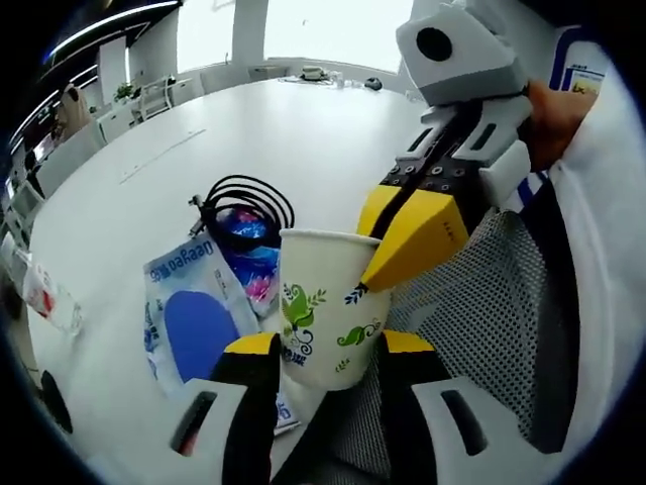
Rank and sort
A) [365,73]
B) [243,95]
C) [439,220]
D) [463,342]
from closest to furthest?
[439,220]
[463,342]
[243,95]
[365,73]

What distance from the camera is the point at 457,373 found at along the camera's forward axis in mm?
110

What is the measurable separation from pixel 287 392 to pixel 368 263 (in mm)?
143

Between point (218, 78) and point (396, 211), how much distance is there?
173.8 cm

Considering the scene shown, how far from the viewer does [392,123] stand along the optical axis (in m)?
0.657

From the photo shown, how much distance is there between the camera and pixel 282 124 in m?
0.512

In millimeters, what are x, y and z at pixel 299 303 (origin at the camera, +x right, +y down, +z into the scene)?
(-14, 28, 92)

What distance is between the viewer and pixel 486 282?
125 mm

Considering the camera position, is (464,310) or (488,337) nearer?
(488,337)

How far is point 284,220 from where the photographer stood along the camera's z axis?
0.906 ft

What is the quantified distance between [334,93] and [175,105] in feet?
9.275

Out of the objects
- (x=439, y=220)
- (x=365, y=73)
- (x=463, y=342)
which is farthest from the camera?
(x=365, y=73)

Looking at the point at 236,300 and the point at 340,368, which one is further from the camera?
the point at 236,300

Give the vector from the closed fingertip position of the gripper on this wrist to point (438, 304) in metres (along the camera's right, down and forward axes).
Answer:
(0.096, 0.004, 0.037)

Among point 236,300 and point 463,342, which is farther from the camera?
point 236,300

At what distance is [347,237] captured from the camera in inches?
3.36

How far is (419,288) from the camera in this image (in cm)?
19.0

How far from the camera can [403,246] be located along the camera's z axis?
75 mm

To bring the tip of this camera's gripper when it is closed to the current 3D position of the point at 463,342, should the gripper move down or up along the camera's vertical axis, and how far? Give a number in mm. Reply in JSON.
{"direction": "down", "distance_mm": 24}

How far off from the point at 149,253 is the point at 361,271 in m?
0.281

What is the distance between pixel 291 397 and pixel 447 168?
19.6 cm

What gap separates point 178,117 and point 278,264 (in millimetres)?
852

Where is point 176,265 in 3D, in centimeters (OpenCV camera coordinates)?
(-16.7, 2.6, 18.7)

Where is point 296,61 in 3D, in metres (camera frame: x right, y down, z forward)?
(-0.408, -2.169, 1.873)

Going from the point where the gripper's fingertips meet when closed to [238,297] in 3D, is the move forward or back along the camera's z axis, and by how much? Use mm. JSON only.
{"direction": "forward", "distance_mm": 58}

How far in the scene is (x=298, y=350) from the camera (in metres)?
0.095

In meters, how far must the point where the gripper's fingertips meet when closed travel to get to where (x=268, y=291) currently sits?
0.089
